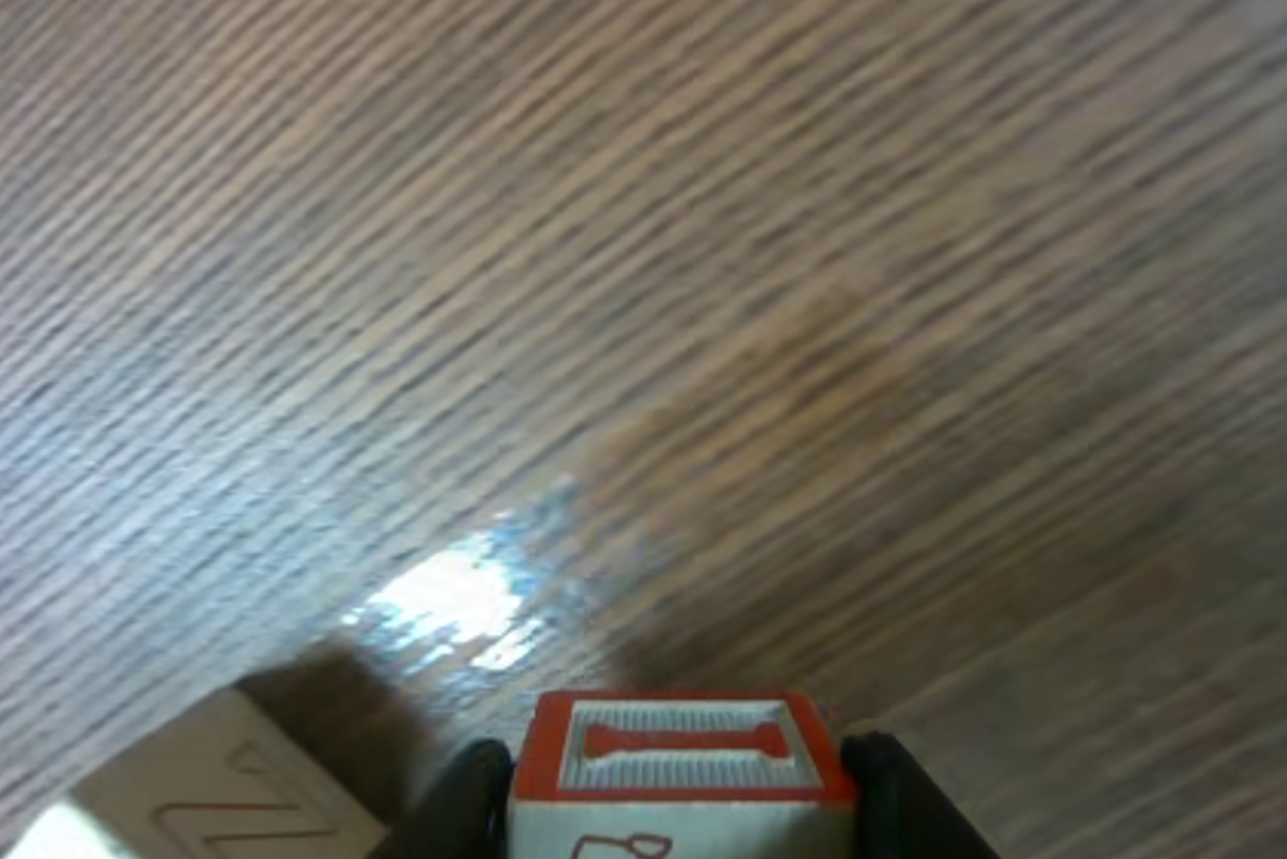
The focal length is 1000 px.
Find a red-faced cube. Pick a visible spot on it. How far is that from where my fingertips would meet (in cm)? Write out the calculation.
Where the fingertips would meet: pixel (673, 791), depth ≈ 9.5 cm
Red-faced cube: pixel (686, 793), depth ≈ 8.3 cm
Ahead = object depth − fingertip depth = 8.3 − 9.5 = -1.2 cm
Right of the fingertips ≈ 0.1 cm
Down from the fingertips ≈ -0.4 cm
Straight-line distance = √(ahead² + right² + down²) = √((-1.2)² + 0.1² + (-0.4)²) = 1.3 cm
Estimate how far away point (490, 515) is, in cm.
11.9
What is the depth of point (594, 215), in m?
0.113
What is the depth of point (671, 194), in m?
0.111
